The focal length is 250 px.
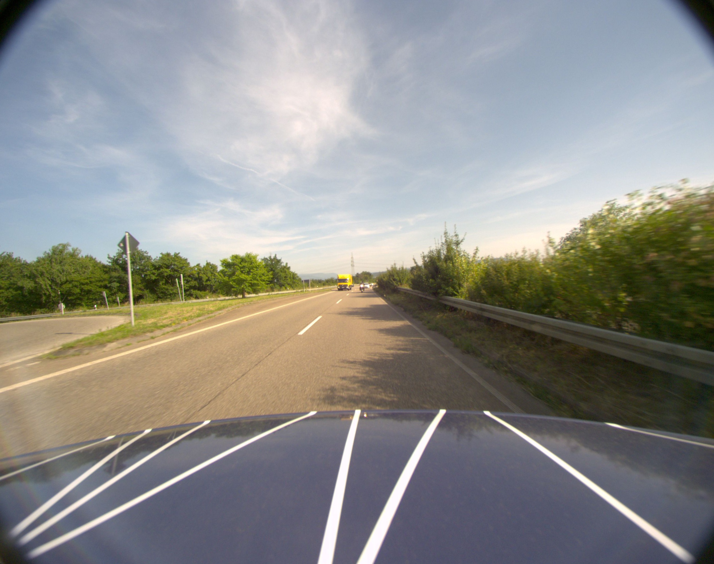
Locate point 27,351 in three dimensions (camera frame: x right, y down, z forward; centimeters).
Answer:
(-1051, 212, 797)

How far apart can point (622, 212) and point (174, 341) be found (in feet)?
101

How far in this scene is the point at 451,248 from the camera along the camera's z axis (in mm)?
9975

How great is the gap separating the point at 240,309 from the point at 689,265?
17996 mm

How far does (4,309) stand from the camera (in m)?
33.7

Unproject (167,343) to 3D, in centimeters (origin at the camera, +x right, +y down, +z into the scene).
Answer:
(-580, 177, 760)

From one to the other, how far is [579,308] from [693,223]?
1.78 metres

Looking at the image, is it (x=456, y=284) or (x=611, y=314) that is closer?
(x=611, y=314)

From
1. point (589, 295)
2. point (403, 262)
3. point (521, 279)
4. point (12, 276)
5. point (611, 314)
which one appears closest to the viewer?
point (611, 314)

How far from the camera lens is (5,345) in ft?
32.6

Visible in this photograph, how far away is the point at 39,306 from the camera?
40267mm

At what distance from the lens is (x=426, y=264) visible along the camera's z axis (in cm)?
1140

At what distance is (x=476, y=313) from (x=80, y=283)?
156 ft

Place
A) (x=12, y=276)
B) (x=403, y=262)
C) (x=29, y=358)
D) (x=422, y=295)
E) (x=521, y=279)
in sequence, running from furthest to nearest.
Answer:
(x=12, y=276) → (x=403, y=262) → (x=422, y=295) → (x=29, y=358) → (x=521, y=279)

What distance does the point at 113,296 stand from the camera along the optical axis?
126ft

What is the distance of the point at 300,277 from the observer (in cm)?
6129

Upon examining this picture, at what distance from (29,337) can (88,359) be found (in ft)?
36.0

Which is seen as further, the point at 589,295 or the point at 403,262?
the point at 403,262

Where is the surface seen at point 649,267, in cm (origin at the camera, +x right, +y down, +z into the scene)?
(336, -19, 289)

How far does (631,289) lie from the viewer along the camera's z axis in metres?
2.91

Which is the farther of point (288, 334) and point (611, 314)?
point (288, 334)

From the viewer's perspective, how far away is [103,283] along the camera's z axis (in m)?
35.4

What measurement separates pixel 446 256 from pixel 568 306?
289 inches
